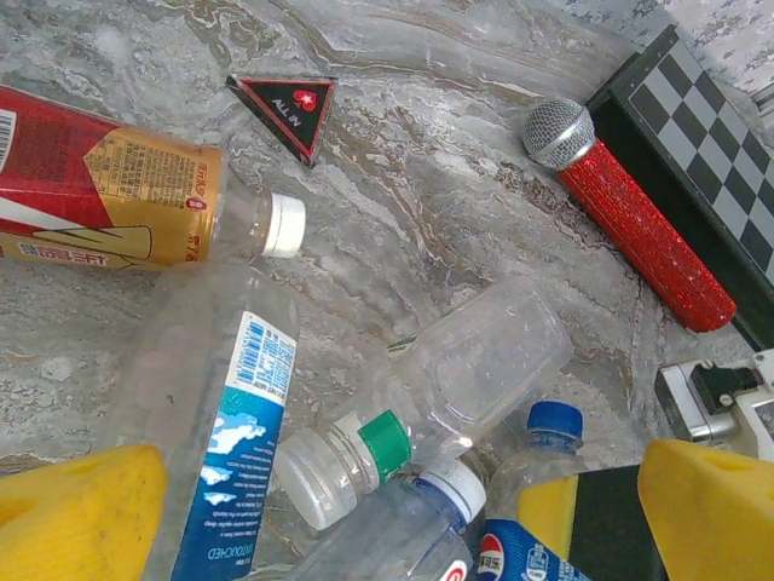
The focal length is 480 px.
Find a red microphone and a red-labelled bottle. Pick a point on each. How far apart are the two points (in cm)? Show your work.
Red microphone: pixel (641, 230), depth ~ 36.6 cm
Red-labelled bottle: pixel (109, 193), depth ~ 17.3 cm
Gap in the image plane ~ 29.8 cm
Depth gap = 36.6 - 17.3 = 19.3 cm
Straight-line distance = sqrt(gap in the image plane**2 + depth gap**2) = sqrt(29.8**2 + 19.3**2) = 35.5 cm
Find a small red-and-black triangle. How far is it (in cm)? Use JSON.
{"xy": [287, 103], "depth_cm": 28.0}
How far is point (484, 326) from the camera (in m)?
0.239
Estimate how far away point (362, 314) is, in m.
0.271
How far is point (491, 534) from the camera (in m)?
0.230
